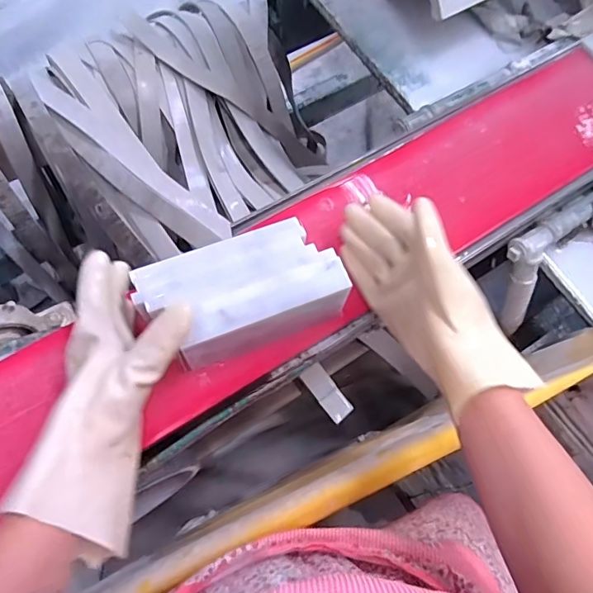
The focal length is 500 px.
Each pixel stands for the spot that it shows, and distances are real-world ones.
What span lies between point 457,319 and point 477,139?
0.961ft

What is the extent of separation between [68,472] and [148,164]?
603mm

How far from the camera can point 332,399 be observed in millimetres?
747

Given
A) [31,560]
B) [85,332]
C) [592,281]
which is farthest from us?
[592,281]

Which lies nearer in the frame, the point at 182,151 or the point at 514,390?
the point at 514,390

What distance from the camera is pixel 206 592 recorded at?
382 mm

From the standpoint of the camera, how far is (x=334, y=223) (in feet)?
1.699

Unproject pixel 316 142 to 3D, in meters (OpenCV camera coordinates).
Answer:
(0.058, -0.444, 1.432)

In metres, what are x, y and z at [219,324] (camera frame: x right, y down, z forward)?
(-0.063, 0.023, 0.407)

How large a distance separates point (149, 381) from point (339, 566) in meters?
0.214

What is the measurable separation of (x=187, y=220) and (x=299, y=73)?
1.081 m

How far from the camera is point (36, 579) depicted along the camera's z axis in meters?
0.295

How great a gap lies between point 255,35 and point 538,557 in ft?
3.140

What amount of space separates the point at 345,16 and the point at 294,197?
14.45 inches

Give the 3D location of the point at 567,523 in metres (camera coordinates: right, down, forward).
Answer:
(0.176, 0.147, 0.322)

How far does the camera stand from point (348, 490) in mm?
482

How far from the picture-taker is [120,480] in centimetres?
36.0

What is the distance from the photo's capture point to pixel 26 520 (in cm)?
30.1

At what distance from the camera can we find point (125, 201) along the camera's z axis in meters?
0.815

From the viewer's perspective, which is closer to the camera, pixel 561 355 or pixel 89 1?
pixel 561 355

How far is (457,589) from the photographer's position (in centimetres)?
40.3

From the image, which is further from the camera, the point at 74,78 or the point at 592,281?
the point at 74,78

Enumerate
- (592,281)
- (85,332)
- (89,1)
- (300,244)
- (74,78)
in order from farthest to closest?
1. (89,1)
2. (74,78)
3. (592,281)
4. (300,244)
5. (85,332)
